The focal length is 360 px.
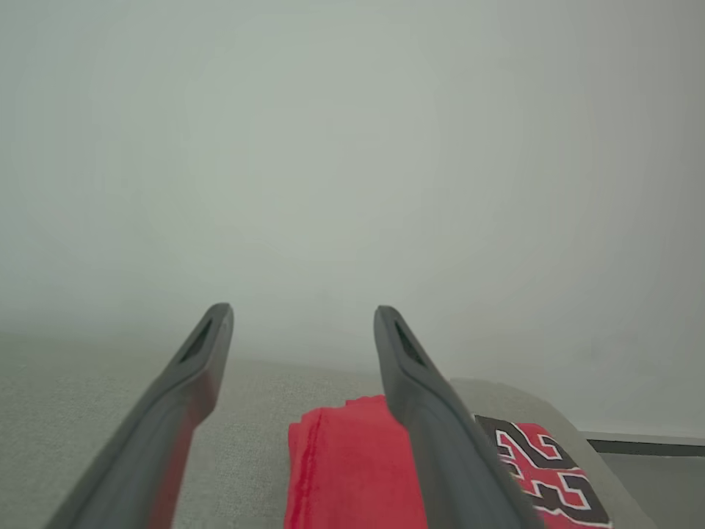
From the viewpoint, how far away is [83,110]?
54.0cm

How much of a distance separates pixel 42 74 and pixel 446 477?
766 mm

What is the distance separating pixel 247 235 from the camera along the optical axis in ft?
2.07

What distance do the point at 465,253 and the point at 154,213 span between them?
55.1 centimetres

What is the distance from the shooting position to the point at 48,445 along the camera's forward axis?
0.28 m

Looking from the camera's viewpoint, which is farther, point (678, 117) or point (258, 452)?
point (678, 117)

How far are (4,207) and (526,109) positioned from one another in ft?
3.00

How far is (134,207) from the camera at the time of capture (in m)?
0.60

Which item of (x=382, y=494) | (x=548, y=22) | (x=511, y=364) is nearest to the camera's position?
(x=382, y=494)

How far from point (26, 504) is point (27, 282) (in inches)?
23.70

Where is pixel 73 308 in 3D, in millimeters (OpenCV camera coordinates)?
(-563, 89, 672)

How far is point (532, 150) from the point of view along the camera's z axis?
598 mm

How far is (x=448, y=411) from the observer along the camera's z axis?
0.07 meters

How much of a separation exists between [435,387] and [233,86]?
588mm

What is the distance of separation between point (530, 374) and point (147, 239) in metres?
0.78

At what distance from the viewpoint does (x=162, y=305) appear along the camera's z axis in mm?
676

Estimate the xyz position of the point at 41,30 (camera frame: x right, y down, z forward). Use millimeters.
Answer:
(-482, -367, 494)

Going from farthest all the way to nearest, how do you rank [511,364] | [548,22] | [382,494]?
[511,364], [548,22], [382,494]

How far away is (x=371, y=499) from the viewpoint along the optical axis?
245 mm

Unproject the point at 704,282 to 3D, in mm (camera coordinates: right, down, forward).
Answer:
(623, 32, 695)

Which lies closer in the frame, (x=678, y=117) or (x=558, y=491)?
(x=558, y=491)

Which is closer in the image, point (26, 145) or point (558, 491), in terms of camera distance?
point (558, 491)

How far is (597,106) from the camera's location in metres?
0.58
